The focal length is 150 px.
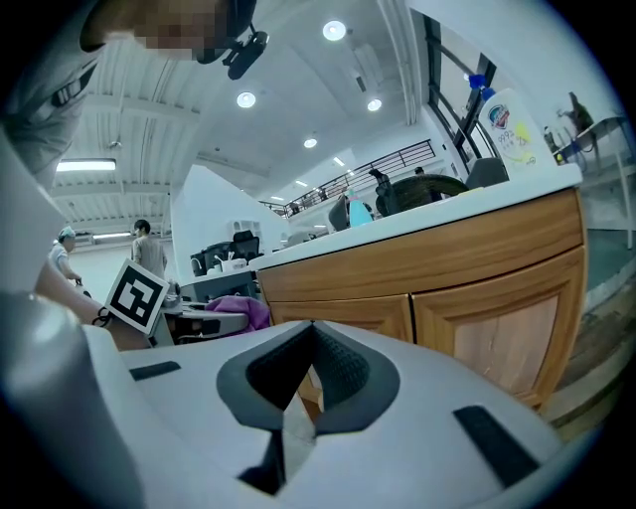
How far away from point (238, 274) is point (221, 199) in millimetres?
3539

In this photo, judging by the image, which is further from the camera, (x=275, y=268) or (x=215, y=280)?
(x=215, y=280)

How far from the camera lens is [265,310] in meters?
0.25

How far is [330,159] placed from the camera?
5853mm

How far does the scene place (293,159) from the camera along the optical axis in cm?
546.8

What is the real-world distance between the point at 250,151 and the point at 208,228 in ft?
11.32

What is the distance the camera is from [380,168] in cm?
511.7

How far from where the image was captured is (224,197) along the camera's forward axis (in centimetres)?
357.0

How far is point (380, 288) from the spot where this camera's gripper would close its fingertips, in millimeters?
119

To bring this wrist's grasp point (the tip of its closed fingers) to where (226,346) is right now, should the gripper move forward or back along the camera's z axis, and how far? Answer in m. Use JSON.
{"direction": "back", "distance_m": 0.040}

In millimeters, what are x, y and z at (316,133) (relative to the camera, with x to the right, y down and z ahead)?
(45, -4186, 4615)

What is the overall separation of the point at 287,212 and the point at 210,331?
22.179 ft

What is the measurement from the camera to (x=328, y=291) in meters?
0.23

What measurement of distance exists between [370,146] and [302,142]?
266.7 centimetres

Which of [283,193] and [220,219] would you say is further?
[283,193]

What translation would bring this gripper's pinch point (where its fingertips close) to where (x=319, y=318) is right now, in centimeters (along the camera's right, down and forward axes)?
(1.4, 6.3, 13.5)

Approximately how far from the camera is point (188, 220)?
2478 millimetres

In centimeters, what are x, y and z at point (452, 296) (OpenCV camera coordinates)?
(15.9, 5.4, 13.4)

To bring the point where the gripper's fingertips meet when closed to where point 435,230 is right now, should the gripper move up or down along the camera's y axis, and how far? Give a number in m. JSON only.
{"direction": "up", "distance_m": 0.075}

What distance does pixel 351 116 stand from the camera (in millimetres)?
4137

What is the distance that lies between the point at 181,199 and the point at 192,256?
3.926 ft

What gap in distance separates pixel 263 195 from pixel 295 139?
100.75 inches

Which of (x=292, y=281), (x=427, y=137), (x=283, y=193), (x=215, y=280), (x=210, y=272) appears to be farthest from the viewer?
(x=283, y=193)

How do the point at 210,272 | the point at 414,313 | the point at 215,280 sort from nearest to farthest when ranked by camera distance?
the point at 414,313
the point at 215,280
the point at 210,272

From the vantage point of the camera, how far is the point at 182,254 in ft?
7.23

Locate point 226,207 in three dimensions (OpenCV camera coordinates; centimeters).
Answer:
(-235.4, -113.2, 355.8)

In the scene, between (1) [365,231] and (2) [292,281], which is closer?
(1) [365,231]
